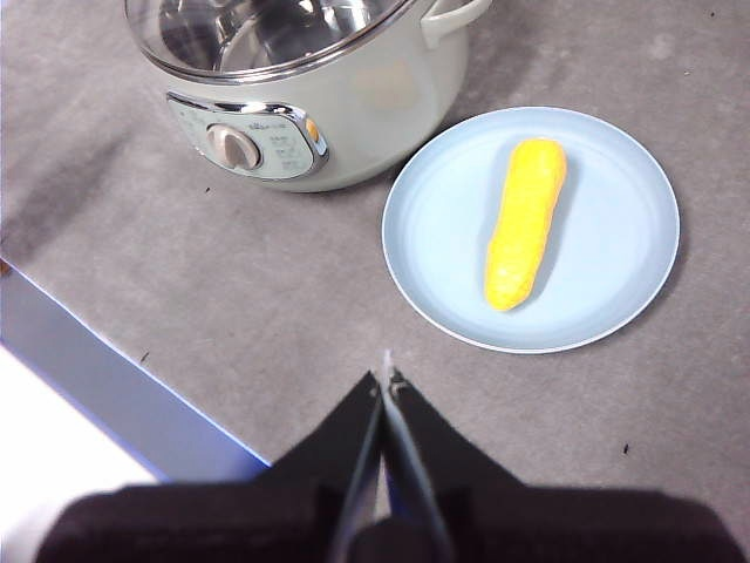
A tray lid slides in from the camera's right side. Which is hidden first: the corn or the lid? the corn
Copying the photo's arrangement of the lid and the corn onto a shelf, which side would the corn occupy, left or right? right
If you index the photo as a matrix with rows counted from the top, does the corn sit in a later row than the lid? yes
